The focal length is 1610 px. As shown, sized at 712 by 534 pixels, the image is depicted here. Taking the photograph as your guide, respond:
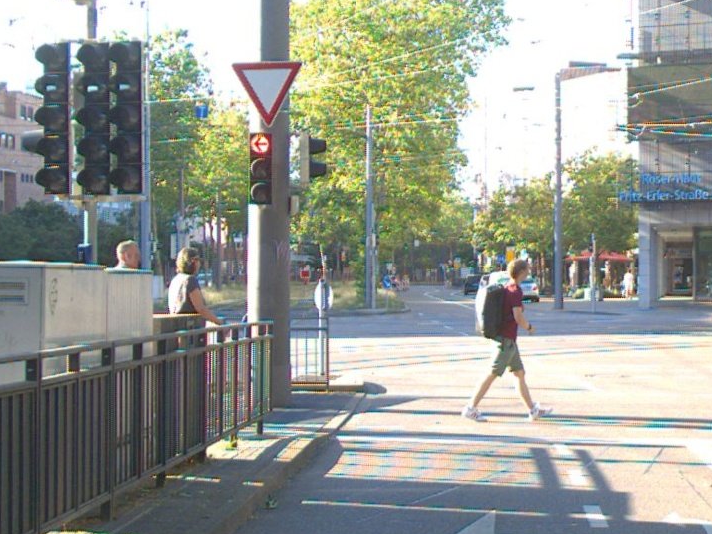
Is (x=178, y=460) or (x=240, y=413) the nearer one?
(x=178, y=460)

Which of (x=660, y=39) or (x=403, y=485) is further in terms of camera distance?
(x=660, y=39)

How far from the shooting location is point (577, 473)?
1259 centimetres

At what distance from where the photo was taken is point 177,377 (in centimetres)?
1141

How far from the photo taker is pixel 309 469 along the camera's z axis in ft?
42.5

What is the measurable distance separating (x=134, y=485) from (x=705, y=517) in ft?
11.8

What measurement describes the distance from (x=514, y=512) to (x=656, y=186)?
214ft

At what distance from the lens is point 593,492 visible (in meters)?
11.5

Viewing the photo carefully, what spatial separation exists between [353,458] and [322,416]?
4.31 m

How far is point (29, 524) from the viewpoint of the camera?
7935 millimetres

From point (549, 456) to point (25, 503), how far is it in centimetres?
680

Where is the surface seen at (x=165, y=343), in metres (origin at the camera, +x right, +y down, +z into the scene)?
(-1.24, 0.48, 10.88)

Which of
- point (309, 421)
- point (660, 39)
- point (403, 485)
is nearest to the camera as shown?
point (403, 485)

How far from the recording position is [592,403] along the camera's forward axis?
772 inches

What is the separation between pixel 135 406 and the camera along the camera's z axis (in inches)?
403

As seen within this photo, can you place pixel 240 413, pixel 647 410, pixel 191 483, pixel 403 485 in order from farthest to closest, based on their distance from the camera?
pixel 647 410, pixel 240 413, pixel 403 485, pixel 191 483

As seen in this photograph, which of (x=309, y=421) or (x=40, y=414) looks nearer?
(x=40, y=414)

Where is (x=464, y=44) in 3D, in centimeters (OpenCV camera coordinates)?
(527, -1027, 7810)

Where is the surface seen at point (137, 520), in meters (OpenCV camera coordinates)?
(-1.24, 1.38, 9.44)

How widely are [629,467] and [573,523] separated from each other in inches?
122

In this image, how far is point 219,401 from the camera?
1289 cm

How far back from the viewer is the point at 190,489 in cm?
1087

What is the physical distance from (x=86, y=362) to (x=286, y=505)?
1793 millimetres
